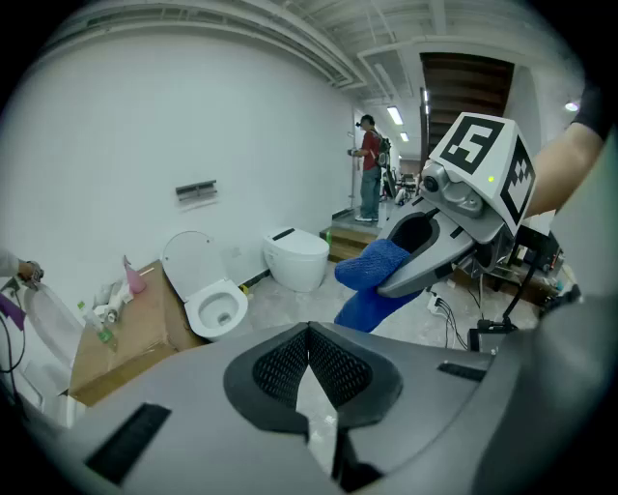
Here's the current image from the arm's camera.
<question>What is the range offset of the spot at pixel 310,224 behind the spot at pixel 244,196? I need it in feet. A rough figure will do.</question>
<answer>3 ft</answer>
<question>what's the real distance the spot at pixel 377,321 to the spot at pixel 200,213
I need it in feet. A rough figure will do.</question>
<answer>4 ft</answer>
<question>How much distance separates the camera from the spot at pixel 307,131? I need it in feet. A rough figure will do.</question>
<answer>5 ft</answer>
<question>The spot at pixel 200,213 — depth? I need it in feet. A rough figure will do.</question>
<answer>3 ft</answer>
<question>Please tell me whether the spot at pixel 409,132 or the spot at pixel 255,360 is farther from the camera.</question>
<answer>the spot at pixel 409,132</answer>
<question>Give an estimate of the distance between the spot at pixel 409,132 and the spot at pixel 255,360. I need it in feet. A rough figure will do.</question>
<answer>22 ft</answer>
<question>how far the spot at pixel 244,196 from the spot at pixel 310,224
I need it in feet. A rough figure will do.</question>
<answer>3 ft</answer>
